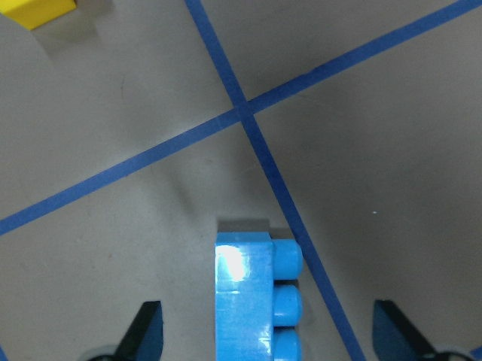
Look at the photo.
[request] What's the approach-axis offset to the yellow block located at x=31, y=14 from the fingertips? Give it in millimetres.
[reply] 79
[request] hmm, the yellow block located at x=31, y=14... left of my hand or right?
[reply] left
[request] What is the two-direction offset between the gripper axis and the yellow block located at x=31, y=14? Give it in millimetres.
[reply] left by 148, then up by 157
